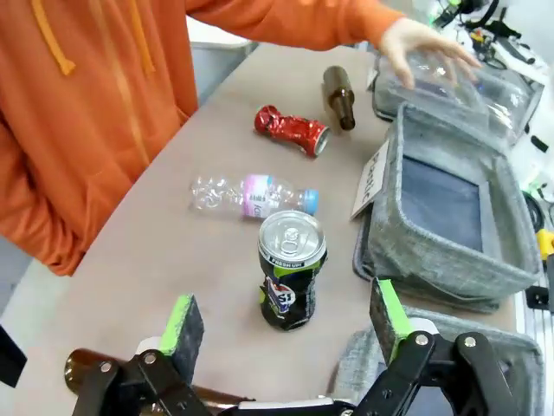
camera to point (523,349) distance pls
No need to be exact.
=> Approximately 0.25 m
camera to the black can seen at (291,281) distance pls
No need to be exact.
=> Approximately 0.26 m
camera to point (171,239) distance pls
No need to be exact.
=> Approximately 0.40 m
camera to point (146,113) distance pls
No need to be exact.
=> Approximately 0.48 m
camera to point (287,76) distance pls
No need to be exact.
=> Approximately 0.68 m
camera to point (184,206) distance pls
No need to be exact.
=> Approximately 0.43 m
